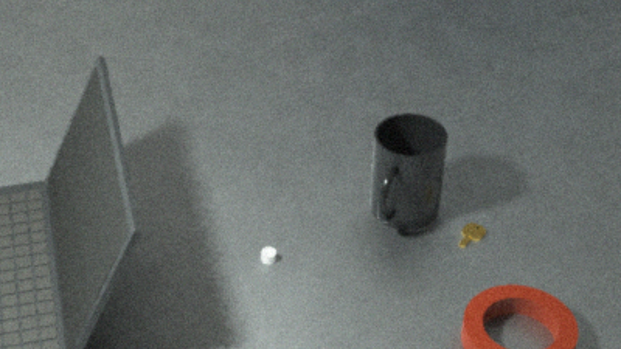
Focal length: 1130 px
Q1. Distance of the mug seen at 404,176 from the lens (m)? Roughly is fine.
A1. 1.3 m

Q2. Please report the distance between the lens and the laptop seen at 3,267. Give it in m. Roughly is fine.
A2. 1.2 m

Q3. Work out how far the point at 392,219 is from the camera's viewpoint. Give it in m. Roughly is fine.
A3. 1.3 m

Q4. Need the camera-distance difference: the point at 289,109 minus the point at 17,241. Give it in m. Roughly is fine.
A4. 0.2 m

Q5. Please tell me the depth of the point at 392,134 as seen from the camera. Give it in m. Roughly is fine.
A5. 1.3 m

Q6. Estimate how far from the lens the point at 531,216 is. Give it in m. Roughly is fine.
A6. 1.3 m

Q7. Okay, the point at 356,124 versus the point at 69,202: which one's closer to the camera?
A7. the point at 69,202

